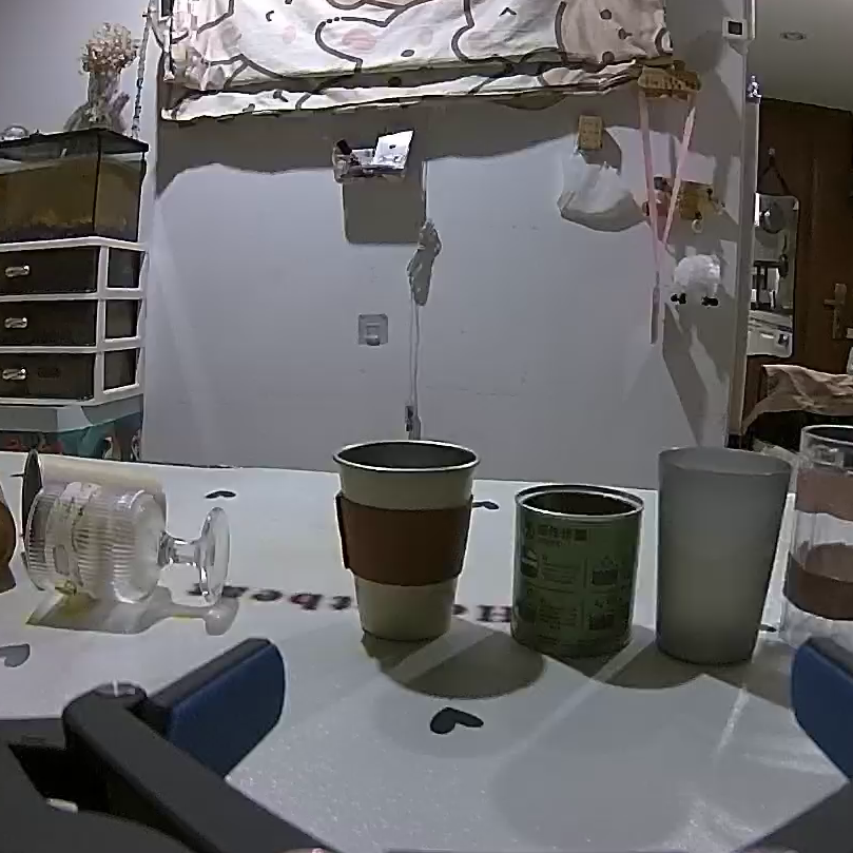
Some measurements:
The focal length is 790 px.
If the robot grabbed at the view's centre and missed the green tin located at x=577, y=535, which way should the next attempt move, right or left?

Right.

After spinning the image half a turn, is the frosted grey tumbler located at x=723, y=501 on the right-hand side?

No.

